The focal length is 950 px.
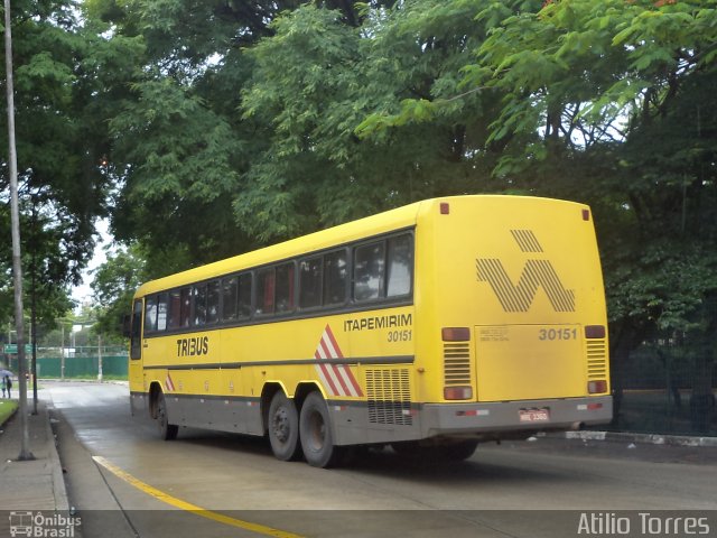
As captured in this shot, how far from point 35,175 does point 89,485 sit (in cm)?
1305

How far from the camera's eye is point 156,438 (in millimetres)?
19766

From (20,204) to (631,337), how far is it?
54.1ft

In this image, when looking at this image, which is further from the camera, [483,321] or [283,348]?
[283,348]

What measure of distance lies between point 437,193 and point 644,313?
5.12m

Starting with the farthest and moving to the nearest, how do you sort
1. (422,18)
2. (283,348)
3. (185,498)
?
(422,18) → (283,348) → (185,498)

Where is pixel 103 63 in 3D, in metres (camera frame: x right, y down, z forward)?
(-5.51, -4.45, 20.59)

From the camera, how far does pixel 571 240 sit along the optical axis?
11617mm

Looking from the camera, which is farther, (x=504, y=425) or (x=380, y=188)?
(x=380, y=188)

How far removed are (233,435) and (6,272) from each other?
2240 cm

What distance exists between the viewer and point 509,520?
864cm

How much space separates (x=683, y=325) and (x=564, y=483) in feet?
16.3

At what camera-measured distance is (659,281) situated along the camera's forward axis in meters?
15.5

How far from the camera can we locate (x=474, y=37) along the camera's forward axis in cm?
1716

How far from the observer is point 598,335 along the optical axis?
11.5 meters

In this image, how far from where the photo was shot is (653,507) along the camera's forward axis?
9.25 m

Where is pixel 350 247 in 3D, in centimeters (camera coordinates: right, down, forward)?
(-11, -29, 1245)

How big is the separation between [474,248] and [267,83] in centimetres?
938

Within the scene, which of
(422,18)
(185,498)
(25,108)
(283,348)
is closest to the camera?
(185,498)

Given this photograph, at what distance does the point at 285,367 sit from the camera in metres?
13.9

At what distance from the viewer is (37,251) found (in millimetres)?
27641

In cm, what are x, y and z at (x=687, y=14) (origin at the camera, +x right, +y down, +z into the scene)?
(406, -315, 1177)

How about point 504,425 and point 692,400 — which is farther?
point 692,400
